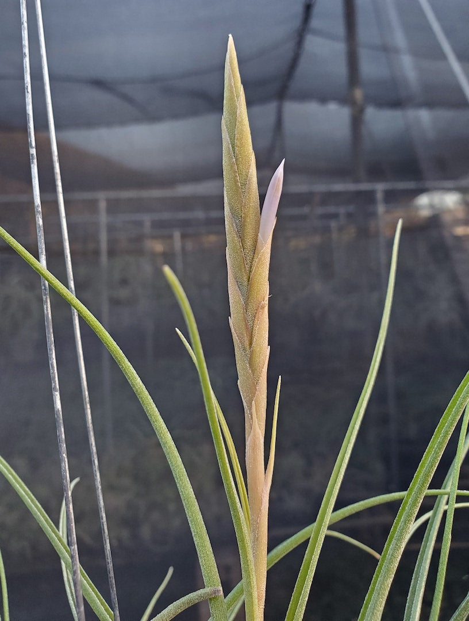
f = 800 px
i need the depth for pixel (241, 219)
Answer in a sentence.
The camera sees pixel (241, 219) at a depth of 9.3 inches.
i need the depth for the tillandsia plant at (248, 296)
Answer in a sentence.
The camera sees the tillandsia plant at (248, 296) at a depth of 9.4 inches.
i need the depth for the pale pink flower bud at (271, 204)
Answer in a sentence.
The camera sees the pale pink flower bud at (271, 204) at a depth of 9.3 inches.
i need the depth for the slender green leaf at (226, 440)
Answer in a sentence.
The camera sees the slender green leaf at (226, 440) at a depth of 10.7 inches.
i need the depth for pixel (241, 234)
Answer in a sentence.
The camera sees pixel (241, 234) at a depth of 9.3 inches.
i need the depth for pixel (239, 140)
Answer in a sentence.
The camera sees pixel (239, 140) at a depth of 9.0 inches.
